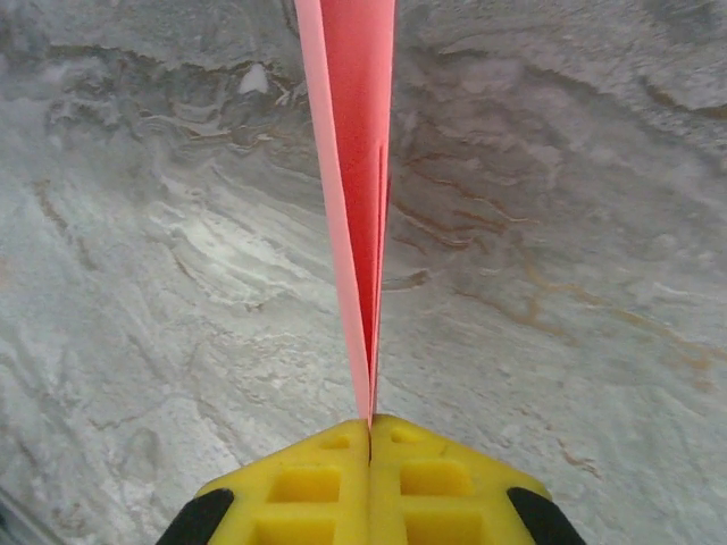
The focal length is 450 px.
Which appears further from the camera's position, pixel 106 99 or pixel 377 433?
pixel 106 99

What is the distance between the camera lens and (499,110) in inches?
7.02

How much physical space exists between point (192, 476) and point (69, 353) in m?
0.137

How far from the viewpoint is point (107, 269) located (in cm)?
28.8

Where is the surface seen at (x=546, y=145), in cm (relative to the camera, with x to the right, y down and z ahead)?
(6.9, -4.8, 16.8)

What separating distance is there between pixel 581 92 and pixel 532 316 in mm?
86

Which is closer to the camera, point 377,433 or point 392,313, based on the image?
point 377,433

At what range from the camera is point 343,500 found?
0.062m

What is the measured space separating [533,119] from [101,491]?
30.4cm

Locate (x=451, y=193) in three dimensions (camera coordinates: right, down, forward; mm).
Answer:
(36, -33, 183)

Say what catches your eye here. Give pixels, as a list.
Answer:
- paper (359,170)

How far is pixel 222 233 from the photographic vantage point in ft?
0.795

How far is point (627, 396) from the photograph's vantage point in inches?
5.67

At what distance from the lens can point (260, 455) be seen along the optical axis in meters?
0.210

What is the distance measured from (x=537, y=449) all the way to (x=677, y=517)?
42mm

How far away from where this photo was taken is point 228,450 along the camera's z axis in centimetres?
21.9

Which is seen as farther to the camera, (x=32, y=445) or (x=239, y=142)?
(x=32, y=445)

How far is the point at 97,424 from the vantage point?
0.271 metres
